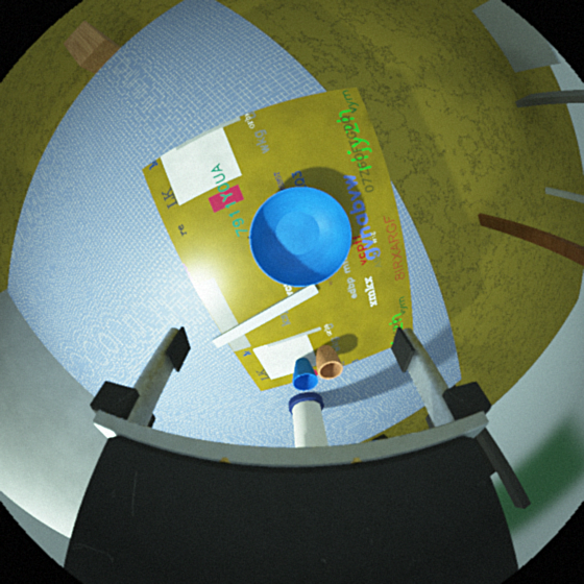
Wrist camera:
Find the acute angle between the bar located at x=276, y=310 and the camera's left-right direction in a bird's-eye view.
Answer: About 31 deg.
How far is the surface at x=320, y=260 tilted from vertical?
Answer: About 46 deg.
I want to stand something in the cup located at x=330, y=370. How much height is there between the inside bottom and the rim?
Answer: About 5.4cm.
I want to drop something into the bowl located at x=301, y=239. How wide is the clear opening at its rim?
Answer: About 14.0cm.
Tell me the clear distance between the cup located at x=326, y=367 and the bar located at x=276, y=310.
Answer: About 11.0cm.
